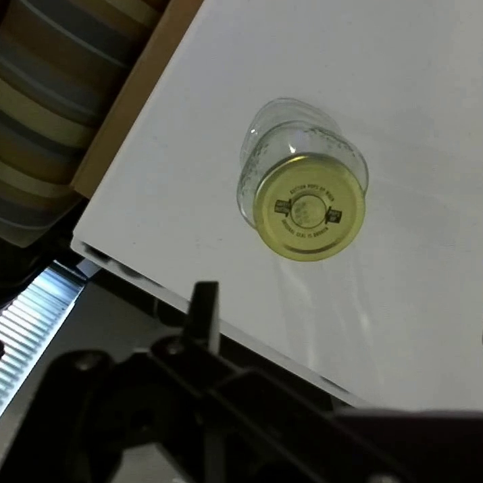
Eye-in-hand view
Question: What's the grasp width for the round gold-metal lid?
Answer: 0.065m

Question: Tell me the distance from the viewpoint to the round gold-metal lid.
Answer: 0.284m

